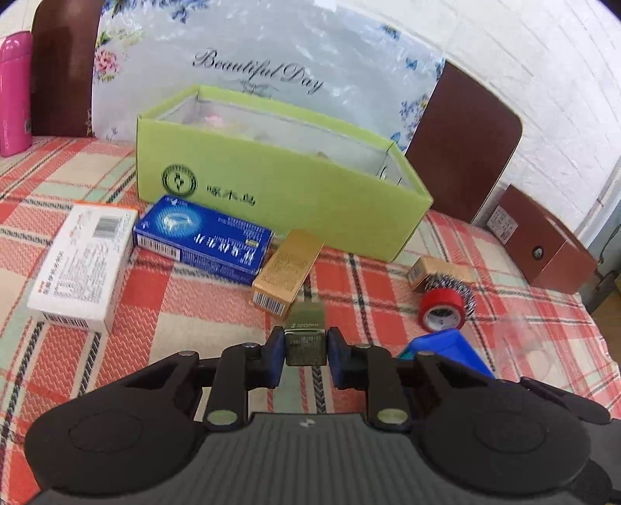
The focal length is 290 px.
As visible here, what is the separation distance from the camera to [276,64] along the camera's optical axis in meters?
0.302

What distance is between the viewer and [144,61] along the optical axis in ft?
0.873

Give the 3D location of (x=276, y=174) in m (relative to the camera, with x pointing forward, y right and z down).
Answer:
(0.235, -0.025, -0.074)

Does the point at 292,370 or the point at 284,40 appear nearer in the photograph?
the point at 292,370

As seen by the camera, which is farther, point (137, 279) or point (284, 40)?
point (284, 40)

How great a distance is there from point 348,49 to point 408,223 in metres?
0.240

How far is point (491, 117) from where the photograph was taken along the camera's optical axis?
35.9cm

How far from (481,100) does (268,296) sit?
436 millimetres

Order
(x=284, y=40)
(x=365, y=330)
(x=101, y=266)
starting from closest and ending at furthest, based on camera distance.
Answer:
(x=101, y=266) → (x=365, y=330) → (x=284, y=40)

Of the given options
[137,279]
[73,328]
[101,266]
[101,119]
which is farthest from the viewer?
[101,119]

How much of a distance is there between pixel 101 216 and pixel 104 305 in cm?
9.1

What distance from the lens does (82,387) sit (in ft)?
0.408

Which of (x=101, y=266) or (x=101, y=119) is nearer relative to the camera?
(x=101, y=266)

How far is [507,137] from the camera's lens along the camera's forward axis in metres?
0.383

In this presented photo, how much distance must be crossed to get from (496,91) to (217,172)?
0.465 meters

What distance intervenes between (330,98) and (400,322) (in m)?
0.293

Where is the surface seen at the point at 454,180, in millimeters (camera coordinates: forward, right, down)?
(440, 257, -144)

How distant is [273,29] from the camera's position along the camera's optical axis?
268mm

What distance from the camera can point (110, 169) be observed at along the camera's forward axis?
0.887 feet

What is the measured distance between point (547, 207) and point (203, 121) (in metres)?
0.757

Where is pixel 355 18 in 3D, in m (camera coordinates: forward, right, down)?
(0.264, 0.063, -0.310)

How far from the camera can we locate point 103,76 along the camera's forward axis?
262mm

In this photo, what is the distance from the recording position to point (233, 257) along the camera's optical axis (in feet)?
0.714
